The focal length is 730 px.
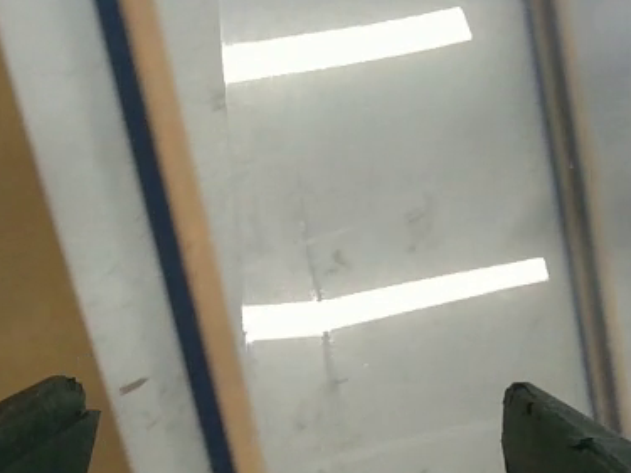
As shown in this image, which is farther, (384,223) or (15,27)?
(384,223)

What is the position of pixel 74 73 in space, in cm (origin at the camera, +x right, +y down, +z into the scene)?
(-9.2, -6.2, 28.5)

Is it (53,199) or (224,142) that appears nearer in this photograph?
(53,199)

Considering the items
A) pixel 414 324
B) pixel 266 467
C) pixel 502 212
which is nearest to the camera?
pixel 266 467

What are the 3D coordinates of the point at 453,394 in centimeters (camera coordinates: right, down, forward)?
(8.1, 9.3, 41.8)

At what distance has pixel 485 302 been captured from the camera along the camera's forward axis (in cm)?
44.6

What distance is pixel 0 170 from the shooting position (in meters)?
0.26

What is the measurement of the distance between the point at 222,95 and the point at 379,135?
10.0cm

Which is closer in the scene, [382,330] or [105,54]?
[105,54]

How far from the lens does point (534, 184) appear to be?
495mm

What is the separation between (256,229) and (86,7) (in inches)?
4.49

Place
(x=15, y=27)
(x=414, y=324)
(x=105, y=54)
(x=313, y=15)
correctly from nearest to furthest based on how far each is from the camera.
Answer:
(x=15, y=27)
(x=105, y=54)
(x=313, y=15)
(x=414, y=324)

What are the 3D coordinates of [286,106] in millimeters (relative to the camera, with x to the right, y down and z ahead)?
(-14, -61, 355)

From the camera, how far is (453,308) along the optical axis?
1.396 ft

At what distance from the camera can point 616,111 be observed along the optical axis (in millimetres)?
587

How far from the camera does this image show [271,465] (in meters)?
0.33

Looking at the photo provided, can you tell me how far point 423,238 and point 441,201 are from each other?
0.03 meters

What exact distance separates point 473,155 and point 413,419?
167 mm

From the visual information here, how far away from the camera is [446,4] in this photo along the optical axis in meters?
0.45

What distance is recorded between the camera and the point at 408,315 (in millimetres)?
398

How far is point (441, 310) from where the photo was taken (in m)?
0.42

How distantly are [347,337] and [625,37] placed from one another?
396 millimetres
